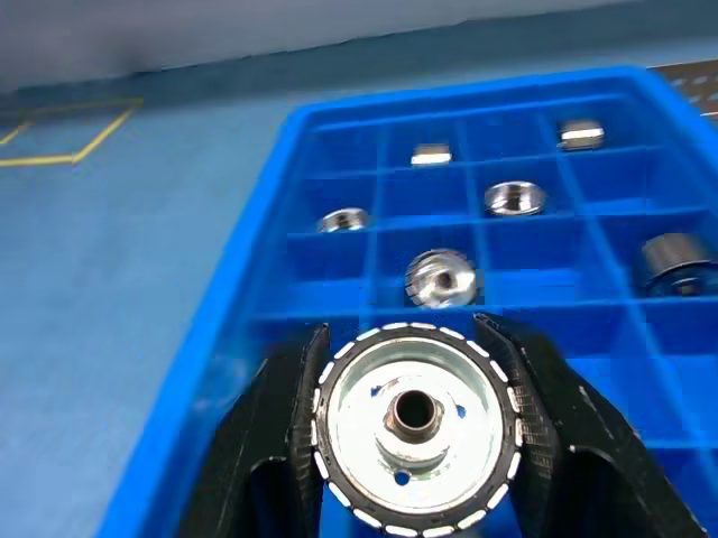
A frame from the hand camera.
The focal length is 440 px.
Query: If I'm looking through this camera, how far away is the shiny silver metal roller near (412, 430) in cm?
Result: The camera is 7.4 cm from the shiny silver metal roller near (412, 430).
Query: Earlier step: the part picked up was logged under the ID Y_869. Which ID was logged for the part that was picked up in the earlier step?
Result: Y_869
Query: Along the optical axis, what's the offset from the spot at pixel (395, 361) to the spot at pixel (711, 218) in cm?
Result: Looks like 8.8 cm.
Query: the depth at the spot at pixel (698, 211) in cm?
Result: The camera is 17.7 cm from the spot at pixel (698, 211).
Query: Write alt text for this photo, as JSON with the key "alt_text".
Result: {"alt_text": "A black gripper holds a round metal part above a blue divided tray with other metal parts in its compartments."}
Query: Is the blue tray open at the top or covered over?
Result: The blue tray is open at the top.
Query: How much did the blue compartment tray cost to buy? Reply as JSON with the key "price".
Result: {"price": "can't tell from the photo"}
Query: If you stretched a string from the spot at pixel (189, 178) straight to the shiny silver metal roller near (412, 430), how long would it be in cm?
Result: Roughly 32.8 cm.
